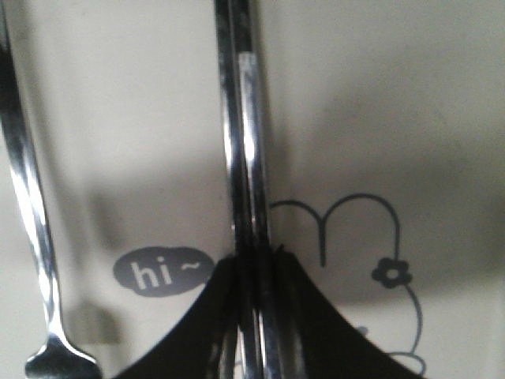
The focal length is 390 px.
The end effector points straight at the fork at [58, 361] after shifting 6.0 centimeters left and 2.1 centimeters down.
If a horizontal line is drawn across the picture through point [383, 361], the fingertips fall above it.
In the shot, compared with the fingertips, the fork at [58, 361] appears lower.
